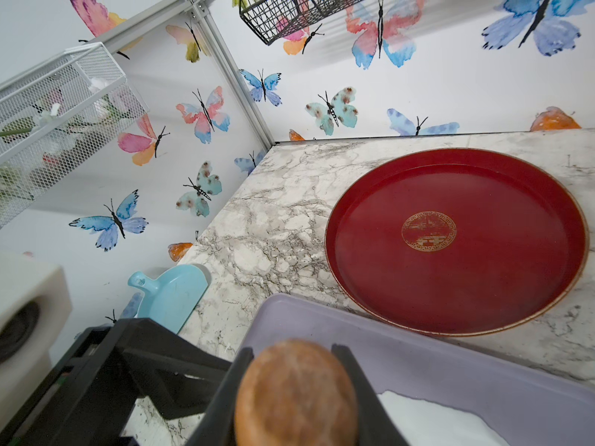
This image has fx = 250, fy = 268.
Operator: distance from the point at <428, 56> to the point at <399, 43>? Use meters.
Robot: approximately 0.056 m
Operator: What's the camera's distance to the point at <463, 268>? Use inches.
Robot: approximately 12.7 in
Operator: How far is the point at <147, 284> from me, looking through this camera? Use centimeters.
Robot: approximately 53.6 cm
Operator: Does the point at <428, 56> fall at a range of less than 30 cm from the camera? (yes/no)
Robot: no
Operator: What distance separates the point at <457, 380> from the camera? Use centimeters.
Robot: approximately 25.7 cm
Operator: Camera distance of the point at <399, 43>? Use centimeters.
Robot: approximately 45.8 cm
